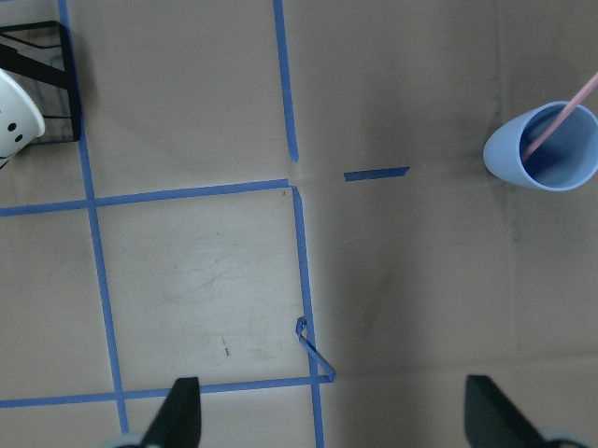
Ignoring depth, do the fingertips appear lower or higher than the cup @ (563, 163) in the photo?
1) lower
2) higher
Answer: 1) lower
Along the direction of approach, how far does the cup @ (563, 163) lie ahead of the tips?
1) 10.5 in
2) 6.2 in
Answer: 1) 10.5 in
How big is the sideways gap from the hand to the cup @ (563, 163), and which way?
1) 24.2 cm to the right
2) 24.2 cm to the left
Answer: 1) 24.2 cm to the right
